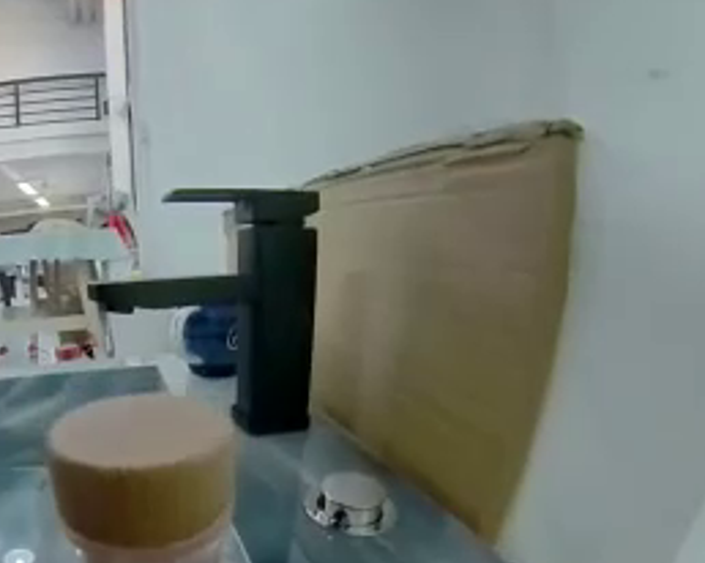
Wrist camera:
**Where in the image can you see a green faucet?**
No green faucet in view, so I can't say.

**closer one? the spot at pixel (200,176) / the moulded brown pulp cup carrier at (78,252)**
I don't see a moulded brown pulp cup carrier.

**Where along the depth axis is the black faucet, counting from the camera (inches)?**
Estimated at 11.3 inches.

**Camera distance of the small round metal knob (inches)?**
Looks like 7.5 inches.

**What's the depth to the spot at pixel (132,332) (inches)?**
46.4 inches, roughly.

